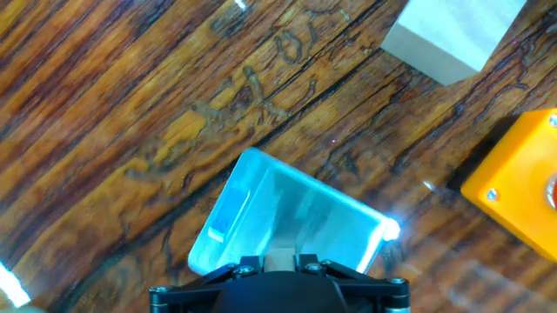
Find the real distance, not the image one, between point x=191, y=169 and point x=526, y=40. Approx. 26.9 centimetres
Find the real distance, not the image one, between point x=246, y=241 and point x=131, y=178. Approx. 10.4 centimetres
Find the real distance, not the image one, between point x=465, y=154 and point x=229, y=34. Approx. 20.0 centimetres
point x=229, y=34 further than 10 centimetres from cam Yep
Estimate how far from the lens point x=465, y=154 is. Approx. 29.5 centimetres
